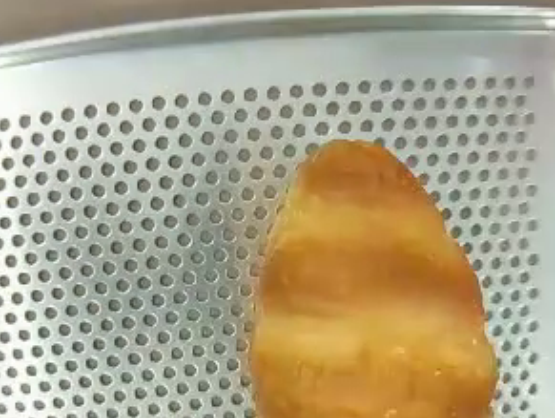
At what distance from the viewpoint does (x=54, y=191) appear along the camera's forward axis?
0.796 feet

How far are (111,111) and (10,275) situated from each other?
7.0cm

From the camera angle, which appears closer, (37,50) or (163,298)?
(37,50)

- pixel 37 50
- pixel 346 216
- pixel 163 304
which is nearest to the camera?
pixel 346 216

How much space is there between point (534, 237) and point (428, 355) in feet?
0.51

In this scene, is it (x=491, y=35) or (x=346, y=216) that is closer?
(x=346, y=216)

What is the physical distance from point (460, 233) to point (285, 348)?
15.0 centimetres

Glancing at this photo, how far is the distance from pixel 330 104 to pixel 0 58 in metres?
0.12

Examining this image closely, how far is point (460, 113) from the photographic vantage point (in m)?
0.25

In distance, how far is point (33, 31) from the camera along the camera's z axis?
0.24 metres

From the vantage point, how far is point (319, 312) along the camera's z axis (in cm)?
12.2

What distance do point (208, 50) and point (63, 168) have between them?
0.07 m

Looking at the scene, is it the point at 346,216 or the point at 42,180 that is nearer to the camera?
the point at 346,216

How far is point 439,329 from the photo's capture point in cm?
12.2

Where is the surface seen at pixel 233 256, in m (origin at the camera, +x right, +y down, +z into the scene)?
(-0.016, 0.017, 0.249)

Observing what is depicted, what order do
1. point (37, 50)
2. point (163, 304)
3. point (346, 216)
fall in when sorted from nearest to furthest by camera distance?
point (346, 216) < point (37, 50) < point (163, 304)

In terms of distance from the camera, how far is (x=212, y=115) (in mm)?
244

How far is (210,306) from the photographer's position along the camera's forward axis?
0.822ft

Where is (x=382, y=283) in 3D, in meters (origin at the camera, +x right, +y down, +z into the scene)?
(0.019, 0.013, 0.122)

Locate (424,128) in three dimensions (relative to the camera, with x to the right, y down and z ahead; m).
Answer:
(0.053, -0.030, 0.248)

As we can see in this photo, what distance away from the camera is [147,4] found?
238 millimetres

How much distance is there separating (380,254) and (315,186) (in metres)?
0.02

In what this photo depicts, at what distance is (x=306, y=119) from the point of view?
24.5cm
